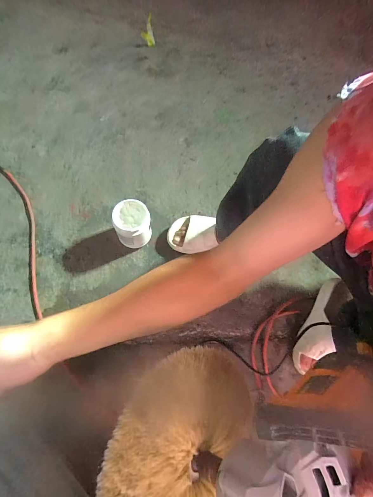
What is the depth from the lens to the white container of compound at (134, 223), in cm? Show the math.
Edges: (131, 199), (131, 249)
Real span across the line of sight ≈ 14.2 cm
Apparent span = 249 - 199 = 50 px
Focal length ≈ 250 px
Distance from the camera = focal length · real span / apparent span = 250 · 14.2 / 50 = 71.0 cm
